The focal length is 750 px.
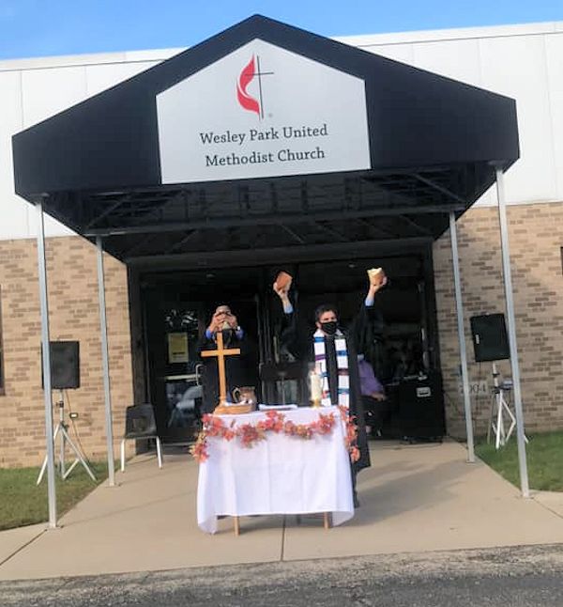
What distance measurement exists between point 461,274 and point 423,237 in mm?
797

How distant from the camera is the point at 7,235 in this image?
36.3 ft

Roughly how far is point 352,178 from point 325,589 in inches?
163

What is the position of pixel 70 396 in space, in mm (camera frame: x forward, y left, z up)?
(10867, 3046, -1336)

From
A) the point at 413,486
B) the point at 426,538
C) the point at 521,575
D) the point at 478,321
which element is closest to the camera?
the point at 521,575

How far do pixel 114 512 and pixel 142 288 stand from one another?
4968 mm

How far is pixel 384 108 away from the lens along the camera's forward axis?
20.6 ft

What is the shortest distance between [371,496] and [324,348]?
1.78 meters

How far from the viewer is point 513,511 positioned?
6.35m

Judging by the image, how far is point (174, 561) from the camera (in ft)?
17.9

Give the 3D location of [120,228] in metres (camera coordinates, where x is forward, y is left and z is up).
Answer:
(8.34, 1.79, 0.83)

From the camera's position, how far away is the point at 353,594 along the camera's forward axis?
4520 millimetres

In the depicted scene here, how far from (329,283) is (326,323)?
16.8ft

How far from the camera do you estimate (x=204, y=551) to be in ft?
18.6

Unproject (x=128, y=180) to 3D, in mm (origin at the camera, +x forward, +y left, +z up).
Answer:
(6266, 1279, 1021)

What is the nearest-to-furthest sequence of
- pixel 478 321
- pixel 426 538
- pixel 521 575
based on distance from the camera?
pixel 521 575, pixel 426 538, pixel 478 321

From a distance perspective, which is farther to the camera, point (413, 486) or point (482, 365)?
point (482, 365)

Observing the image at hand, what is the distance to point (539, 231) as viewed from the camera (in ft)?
36.1

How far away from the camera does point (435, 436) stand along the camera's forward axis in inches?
414

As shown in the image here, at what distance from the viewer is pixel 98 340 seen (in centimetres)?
1094

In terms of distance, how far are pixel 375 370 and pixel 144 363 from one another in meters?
3.55

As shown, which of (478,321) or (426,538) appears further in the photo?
(478,321)

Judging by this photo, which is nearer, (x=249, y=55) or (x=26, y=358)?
(x=249, y=55)
